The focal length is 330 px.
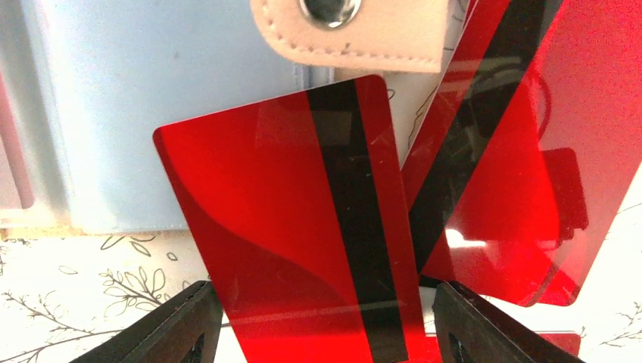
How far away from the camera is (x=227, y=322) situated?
9.8cm

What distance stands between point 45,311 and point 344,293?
9.3 centimetres

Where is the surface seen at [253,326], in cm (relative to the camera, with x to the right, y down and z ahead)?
(-1.9, 4.0, 9.0)

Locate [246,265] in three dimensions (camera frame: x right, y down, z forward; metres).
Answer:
(-0.020, 0.022, 0.084)

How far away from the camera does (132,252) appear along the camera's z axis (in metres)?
0.094

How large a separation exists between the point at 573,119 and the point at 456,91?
0.032 meters

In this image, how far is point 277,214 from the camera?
8.0cm

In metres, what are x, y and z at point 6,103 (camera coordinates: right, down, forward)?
(-0.072, -0.018, 0.074)

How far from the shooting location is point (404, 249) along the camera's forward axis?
0.083 m

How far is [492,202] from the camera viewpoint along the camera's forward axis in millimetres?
86

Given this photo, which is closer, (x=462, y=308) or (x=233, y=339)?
(x=462, y=308)

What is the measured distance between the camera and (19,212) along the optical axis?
3.26 inches

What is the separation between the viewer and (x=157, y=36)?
0.069 m

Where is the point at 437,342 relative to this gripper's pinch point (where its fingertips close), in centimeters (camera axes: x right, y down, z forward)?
(3.3, 1.4, 0.2)

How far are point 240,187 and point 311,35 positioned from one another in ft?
0.133

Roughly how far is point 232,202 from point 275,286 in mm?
26

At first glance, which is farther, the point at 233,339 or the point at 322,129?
the point at 233,339

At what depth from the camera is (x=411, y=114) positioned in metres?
0.081

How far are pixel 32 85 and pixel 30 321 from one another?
0.245 feet

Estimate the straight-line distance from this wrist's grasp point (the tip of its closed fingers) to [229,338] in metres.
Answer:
0.034

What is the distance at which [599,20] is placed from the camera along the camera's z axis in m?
0.075

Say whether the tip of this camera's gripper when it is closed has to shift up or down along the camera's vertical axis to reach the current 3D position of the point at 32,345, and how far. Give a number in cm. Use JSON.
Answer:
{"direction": "down", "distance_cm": 1.8}

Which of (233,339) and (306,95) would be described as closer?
(306,95)

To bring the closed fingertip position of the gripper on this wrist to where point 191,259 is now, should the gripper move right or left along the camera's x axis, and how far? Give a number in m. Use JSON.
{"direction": "left", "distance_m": 0.040}

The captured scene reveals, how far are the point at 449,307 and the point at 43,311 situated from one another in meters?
0.120
